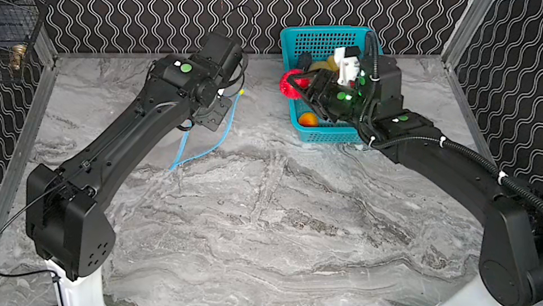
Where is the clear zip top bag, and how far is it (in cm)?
(200, 140), 106.1 cm
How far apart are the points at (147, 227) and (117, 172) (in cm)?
37.8
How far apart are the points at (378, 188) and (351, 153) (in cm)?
10.6
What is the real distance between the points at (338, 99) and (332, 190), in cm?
30.1
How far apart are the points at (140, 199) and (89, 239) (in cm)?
48.1
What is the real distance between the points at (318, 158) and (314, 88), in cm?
29.4
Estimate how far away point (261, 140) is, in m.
1.049
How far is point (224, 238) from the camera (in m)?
0.897
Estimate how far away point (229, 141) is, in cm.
105.0
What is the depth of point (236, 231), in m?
0.907
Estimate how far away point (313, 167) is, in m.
1.002
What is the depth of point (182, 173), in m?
0.992
